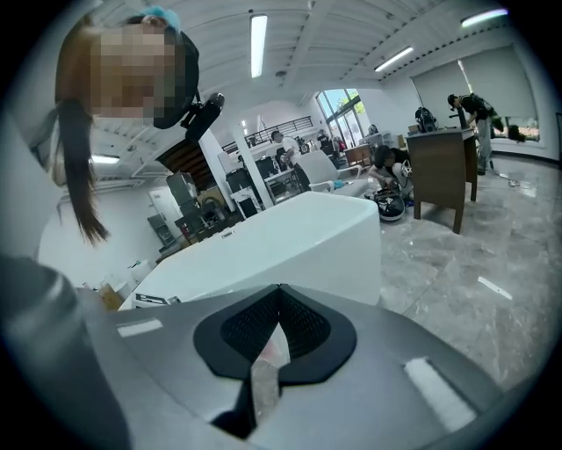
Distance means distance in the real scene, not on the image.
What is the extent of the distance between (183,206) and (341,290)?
381.0cm

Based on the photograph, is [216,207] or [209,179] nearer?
[216,207]

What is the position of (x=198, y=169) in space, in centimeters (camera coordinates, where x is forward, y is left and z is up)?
(370.4, 265.0, 167.2)

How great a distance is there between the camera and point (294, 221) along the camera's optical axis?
3.347 feet

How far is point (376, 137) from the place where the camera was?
383.5 centimetres

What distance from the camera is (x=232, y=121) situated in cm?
253.4

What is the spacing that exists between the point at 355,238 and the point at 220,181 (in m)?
3.430

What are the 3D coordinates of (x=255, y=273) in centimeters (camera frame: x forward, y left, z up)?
(35.5, 6.9, -14.7)

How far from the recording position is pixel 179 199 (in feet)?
9.700

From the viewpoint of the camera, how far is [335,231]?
384 mm

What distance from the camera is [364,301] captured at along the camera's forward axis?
531 mm

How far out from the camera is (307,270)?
382mm

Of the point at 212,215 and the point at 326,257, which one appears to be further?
the point at 212,215

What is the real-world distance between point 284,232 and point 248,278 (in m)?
0.679

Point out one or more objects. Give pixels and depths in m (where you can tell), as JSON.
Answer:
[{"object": "tub", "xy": [291, 241], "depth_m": 1.018}, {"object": "brown desk", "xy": [439, 168]}]

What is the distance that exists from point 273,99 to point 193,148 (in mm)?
2523

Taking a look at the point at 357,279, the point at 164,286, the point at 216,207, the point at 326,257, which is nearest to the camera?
the point at 326,257

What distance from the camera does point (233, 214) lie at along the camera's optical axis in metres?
3.227
